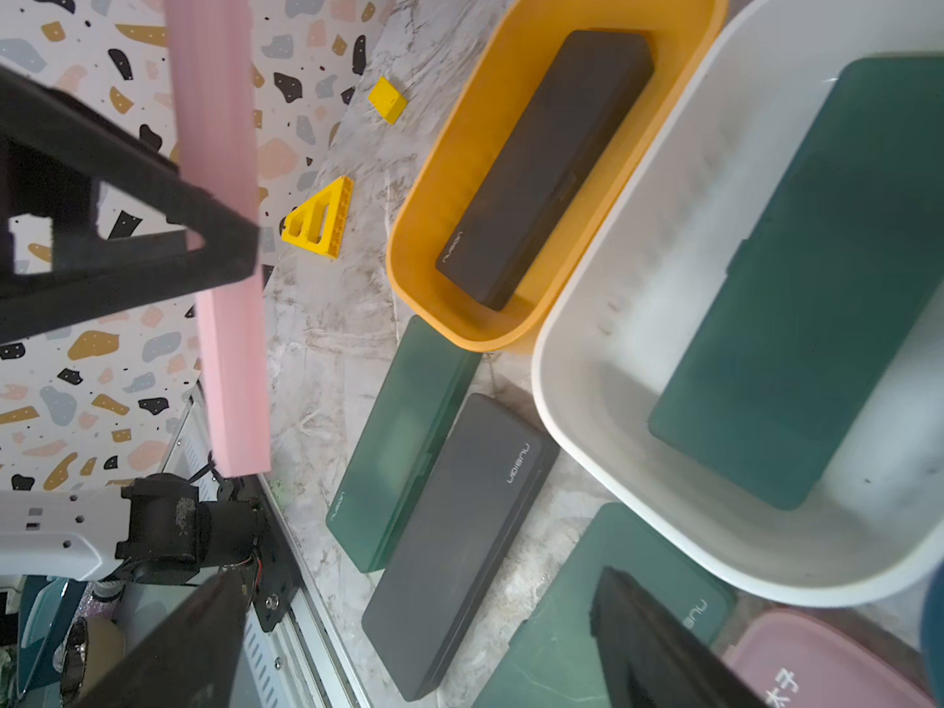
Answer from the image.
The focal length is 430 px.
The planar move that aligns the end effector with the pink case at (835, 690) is 16.7 cm right and 10.5 cm down.
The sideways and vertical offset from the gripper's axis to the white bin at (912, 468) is 20.8 cm right and 3.6 cm down.
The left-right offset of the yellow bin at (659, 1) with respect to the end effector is 15.1 cm right.
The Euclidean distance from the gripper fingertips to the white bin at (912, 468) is 22.7 cm.
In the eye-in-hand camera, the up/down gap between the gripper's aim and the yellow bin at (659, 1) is 15.1 cm up.
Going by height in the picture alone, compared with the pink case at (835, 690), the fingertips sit higher.
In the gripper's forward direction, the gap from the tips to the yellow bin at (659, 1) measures 28.2 cm.
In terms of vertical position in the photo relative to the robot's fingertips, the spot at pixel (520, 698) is further down.
